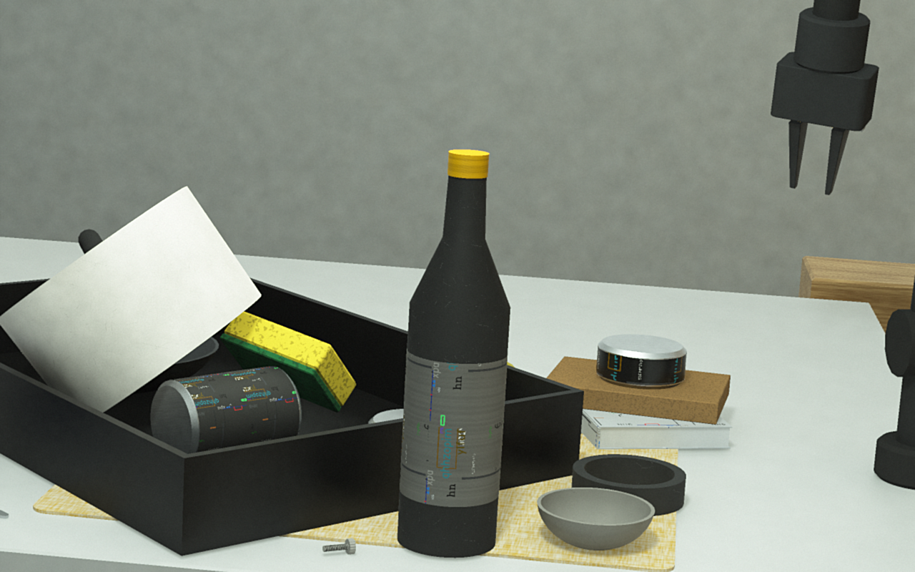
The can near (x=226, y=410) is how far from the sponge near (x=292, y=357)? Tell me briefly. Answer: roughly 0.3 ft
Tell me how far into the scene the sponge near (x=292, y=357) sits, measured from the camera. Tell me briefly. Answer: It's 5.3 ft away.
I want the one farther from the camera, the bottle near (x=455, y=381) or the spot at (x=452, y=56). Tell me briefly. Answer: The spot at (x=452, y=56) lies farther out.
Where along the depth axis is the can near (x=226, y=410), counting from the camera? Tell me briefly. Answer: It's about 5.1 ft away.
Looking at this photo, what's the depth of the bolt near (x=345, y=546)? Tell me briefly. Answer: That's 4.6 ft.
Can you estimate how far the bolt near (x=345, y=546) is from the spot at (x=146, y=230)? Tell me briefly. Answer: Approximately 1.1 ft.
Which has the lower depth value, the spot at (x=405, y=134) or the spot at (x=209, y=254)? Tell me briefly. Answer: Looks like the spot at (x=209, y=254).
